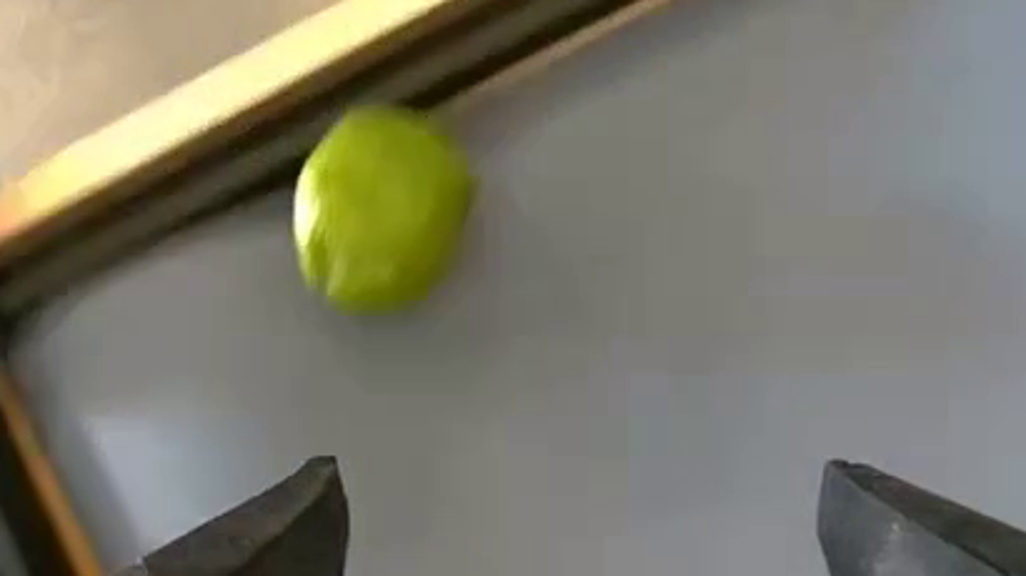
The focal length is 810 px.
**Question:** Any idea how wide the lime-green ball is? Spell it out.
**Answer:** four centimetres

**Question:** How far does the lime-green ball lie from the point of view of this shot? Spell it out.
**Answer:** twenty centimetres

